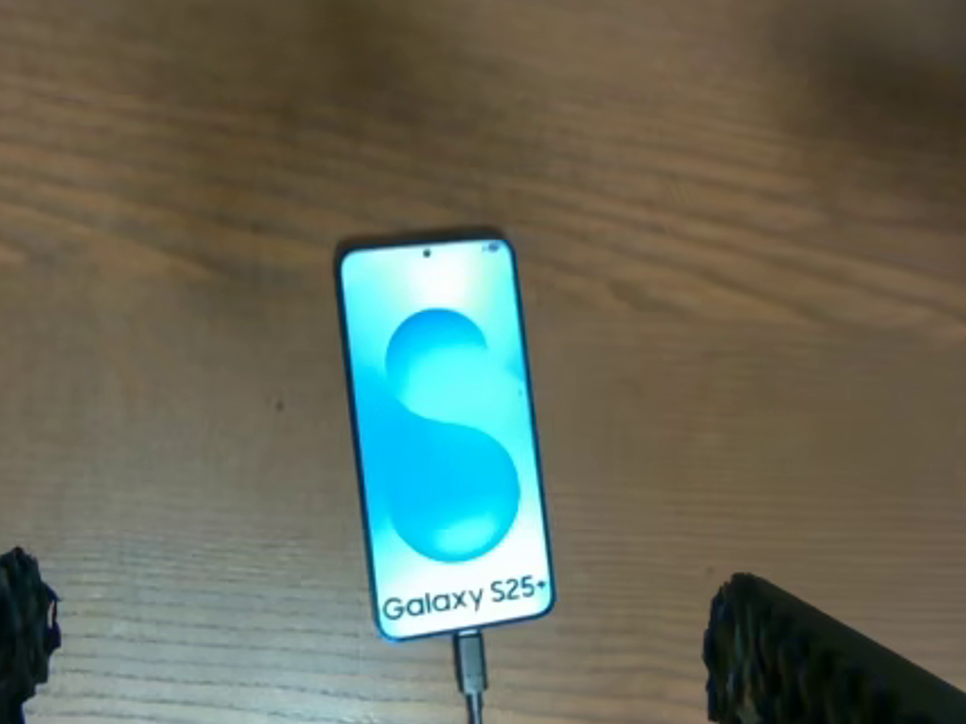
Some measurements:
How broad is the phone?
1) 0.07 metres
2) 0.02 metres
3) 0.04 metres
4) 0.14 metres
1
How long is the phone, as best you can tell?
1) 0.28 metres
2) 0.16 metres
2
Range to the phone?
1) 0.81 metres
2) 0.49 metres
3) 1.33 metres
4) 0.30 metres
4
